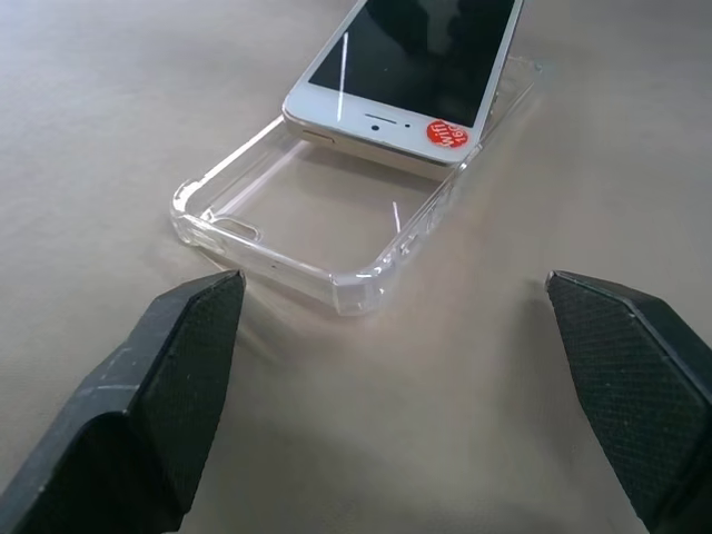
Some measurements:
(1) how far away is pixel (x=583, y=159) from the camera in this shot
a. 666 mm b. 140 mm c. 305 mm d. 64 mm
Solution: b. 140 mm
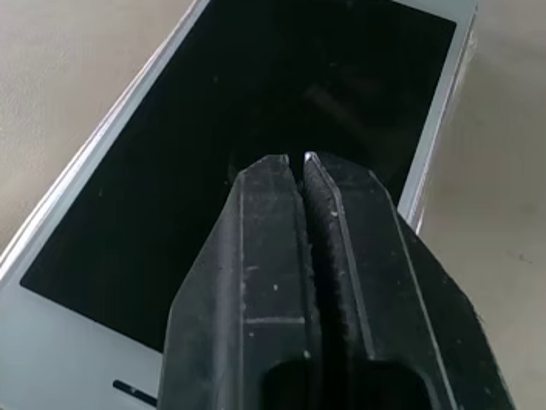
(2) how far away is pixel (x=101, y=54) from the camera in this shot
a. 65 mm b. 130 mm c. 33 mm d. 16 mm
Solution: b. 130 mm
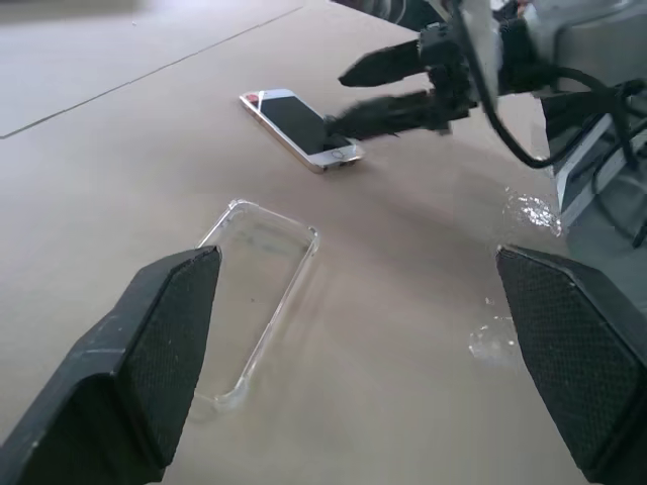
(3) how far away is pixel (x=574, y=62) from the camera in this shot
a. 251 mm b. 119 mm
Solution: a. 251 mm
